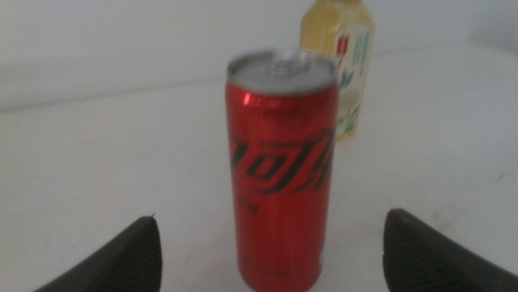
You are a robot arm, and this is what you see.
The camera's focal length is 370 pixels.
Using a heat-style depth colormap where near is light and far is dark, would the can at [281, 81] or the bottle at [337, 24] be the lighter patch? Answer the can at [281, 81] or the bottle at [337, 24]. the can
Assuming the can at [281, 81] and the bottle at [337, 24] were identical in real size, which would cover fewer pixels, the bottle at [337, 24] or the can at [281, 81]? the bottle
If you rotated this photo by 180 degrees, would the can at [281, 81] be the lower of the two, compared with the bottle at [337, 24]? no
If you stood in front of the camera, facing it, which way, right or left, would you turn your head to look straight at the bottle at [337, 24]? left
